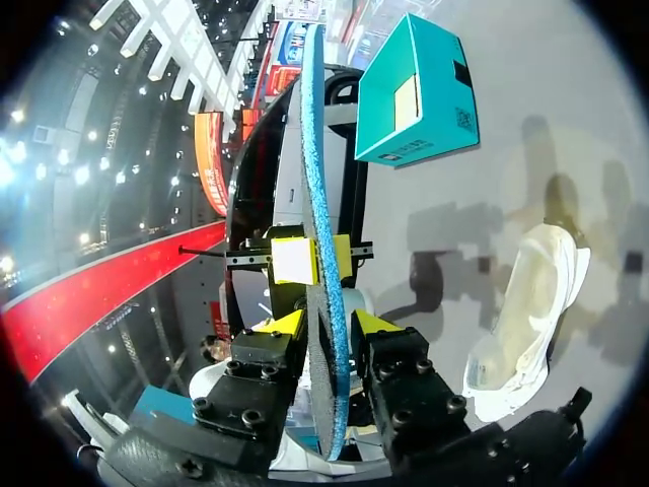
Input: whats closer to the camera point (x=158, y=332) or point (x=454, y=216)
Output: point (x=454, y=216)
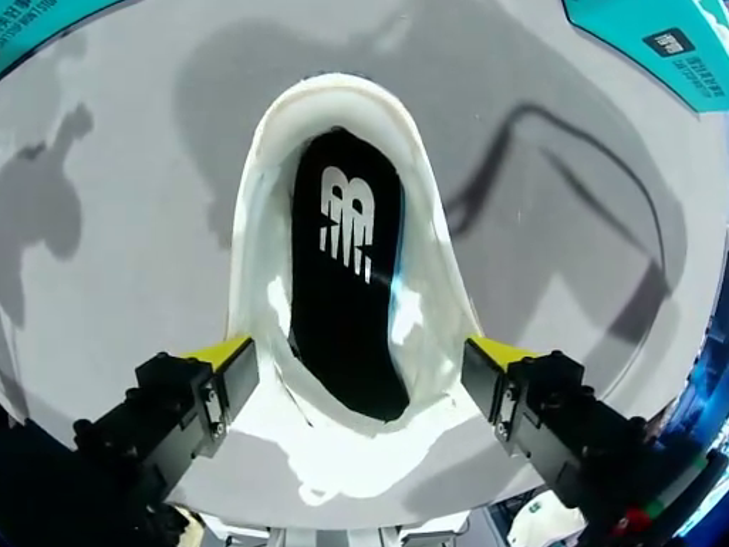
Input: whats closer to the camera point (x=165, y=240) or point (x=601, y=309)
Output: point (x=165, y=240)
